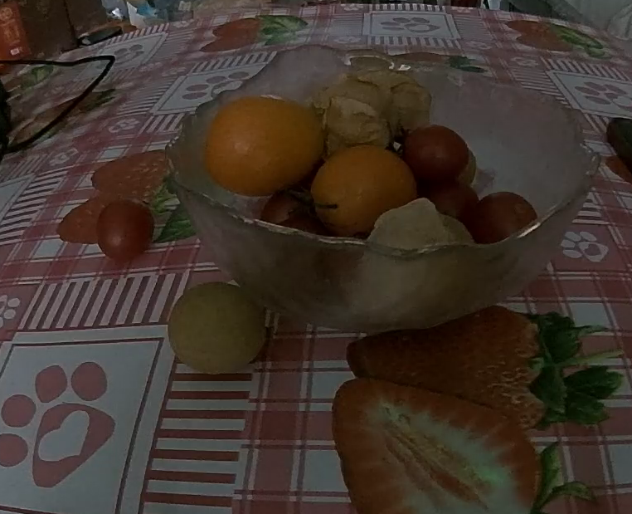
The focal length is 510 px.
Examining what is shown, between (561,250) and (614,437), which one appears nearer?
(614,437)

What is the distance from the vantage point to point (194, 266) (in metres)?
0.177

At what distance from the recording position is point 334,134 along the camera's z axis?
163 mm

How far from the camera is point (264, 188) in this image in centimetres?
15.1

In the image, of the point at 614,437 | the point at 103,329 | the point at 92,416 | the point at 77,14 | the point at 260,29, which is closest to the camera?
the point at 614,437

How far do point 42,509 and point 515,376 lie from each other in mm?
135

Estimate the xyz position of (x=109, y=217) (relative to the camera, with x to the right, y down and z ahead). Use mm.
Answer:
(-75, -18, 177)

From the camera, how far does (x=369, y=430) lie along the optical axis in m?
0.121

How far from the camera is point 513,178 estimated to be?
163 millimetres

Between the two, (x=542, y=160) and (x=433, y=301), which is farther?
(x=542, y=160)

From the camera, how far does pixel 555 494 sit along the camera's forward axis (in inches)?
3.98

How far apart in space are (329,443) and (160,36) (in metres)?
0.440

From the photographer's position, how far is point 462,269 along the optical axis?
107 millimetres

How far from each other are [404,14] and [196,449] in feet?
1.338

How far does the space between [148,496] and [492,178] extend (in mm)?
147

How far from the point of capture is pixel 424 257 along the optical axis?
101 millimetres

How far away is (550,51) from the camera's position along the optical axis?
0.345m

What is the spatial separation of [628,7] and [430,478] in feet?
4.985

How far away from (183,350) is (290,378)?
0.099ft

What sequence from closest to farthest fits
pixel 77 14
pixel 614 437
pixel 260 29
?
pixel 614 437, pixel 260 29, pixel 77 14

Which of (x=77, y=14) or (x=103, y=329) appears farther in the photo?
(x=77, y=14)

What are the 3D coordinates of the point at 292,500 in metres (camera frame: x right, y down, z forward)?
(-0.006, 0.056, 0.108)

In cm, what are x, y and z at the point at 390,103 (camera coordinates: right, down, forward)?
(2.3, -5.2, 16.5)
